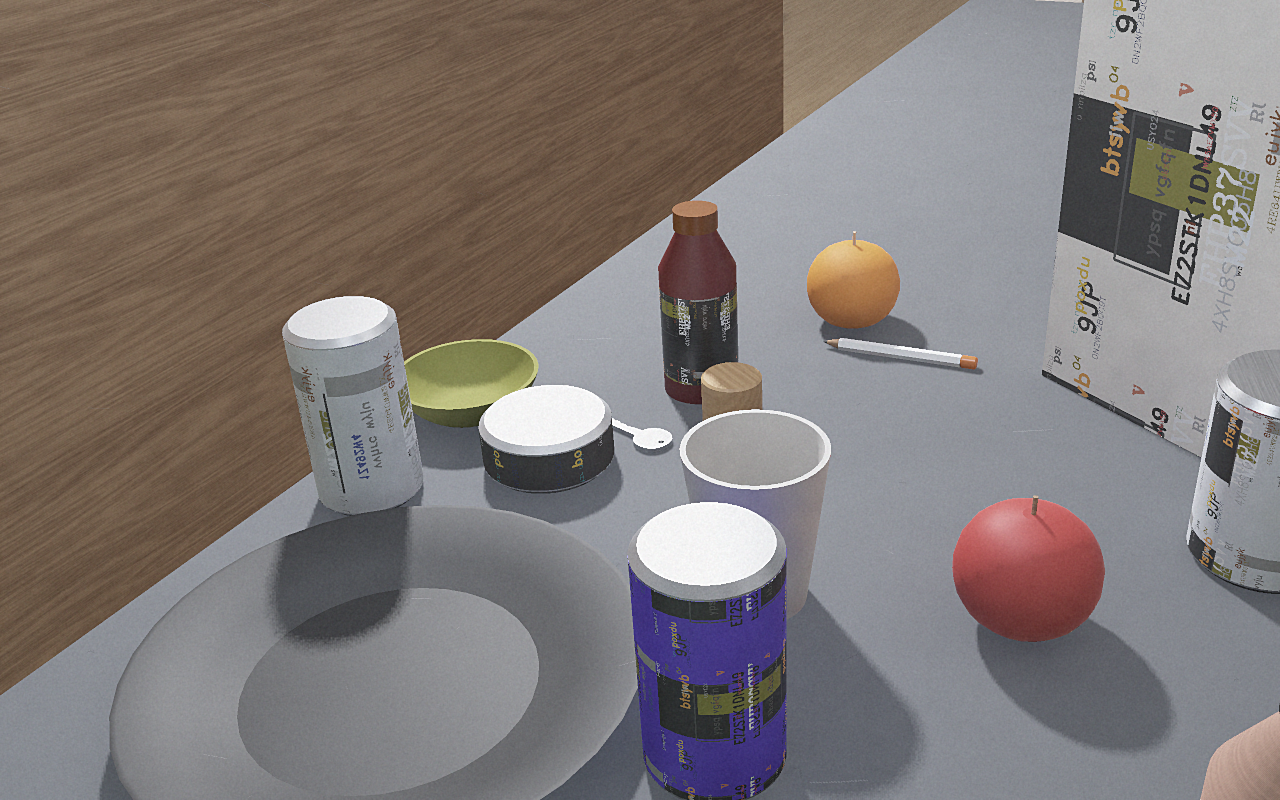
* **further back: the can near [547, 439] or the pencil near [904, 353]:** The pencil
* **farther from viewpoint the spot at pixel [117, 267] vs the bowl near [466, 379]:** The spot at pixel [117, 267]
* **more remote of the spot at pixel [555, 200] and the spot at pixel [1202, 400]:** The spot at pixel [555, 200]
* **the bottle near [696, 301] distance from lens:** 0.82m
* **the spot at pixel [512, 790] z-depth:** 0.54m
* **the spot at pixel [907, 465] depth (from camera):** 0.78m
